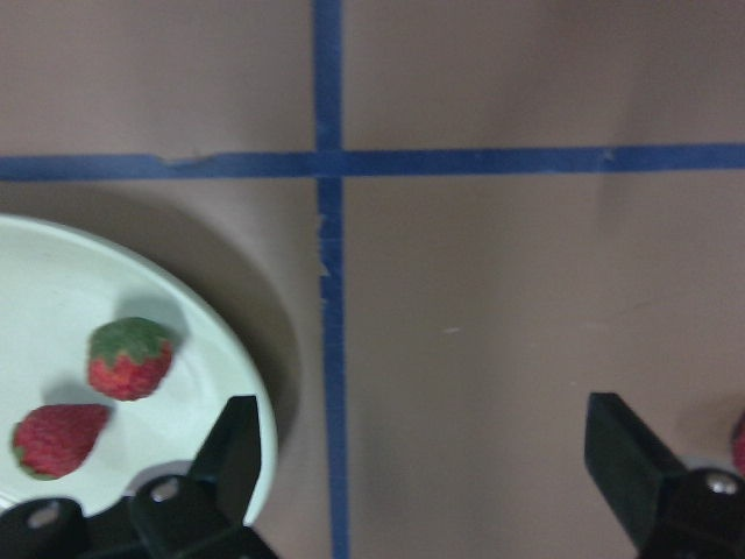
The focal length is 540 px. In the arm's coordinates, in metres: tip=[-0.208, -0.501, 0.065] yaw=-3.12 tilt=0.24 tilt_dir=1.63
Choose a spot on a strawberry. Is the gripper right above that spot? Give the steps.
Strawberry: at (130, 349)
Going straight down, the gripper lands at: (411, 298)
Offset right in the image ≈ -0.104 m
Offset up in the image ≈ -0.005 m
Image right, in the arm's axes = (cos(yaw), sin(yaw)) = (cos(-3.12), sin(-3.12)) = (-1.000, -0.022)
Image up, in the arm's axes = (-sin(yaw), cos(yaw)) = (0.022, -1.000)
Move = offset right * image right + offset up * image up = -0.104 * (-1.000, -0.022) + (-0.005) * (0.022, -1.000) = (0.104, 0.007) m
Target = tip + move = (-0.208, -0.501) + (0.104, 0.007) = (-0.104, -0.494) m
Length of the move = sqrt(0.104^2 + 0.007^2) = 0.104 m
Lined up (within 0.02 m)? 0.104 >= 0.02, so no
